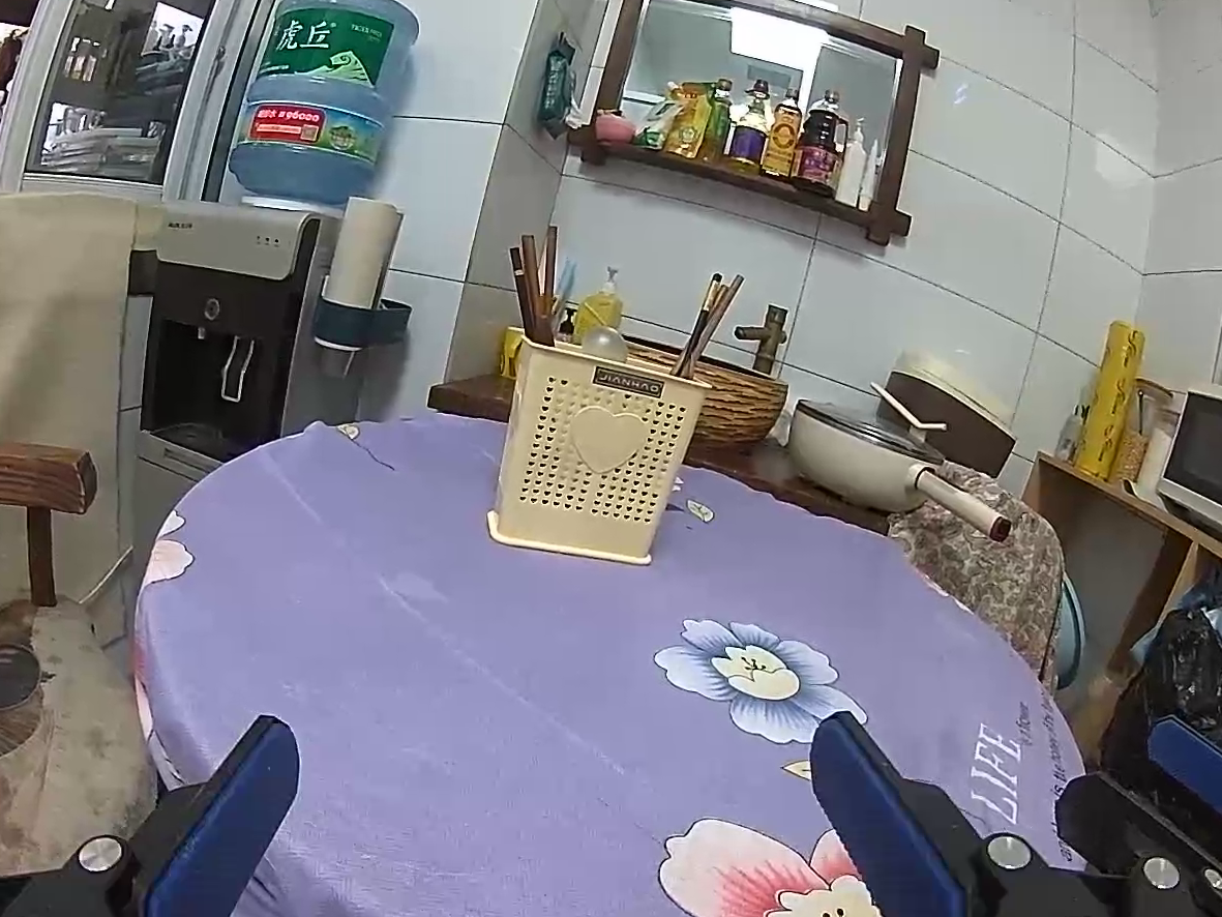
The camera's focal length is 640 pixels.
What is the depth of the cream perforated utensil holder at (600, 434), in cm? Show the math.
Physical size ≈ 13.5 cm
Edge pixels: (506, 439), (677, 473)
Size in pixels = √((677 - 506)² + (473 - 439)²) = 174 px
Distance from the camera = focal length · physical size / size in pixels = 640 · 13.5 / 174 = 49.7 cm
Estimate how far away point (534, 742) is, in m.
0.284
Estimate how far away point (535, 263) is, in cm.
47.4
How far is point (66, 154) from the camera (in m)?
0.668
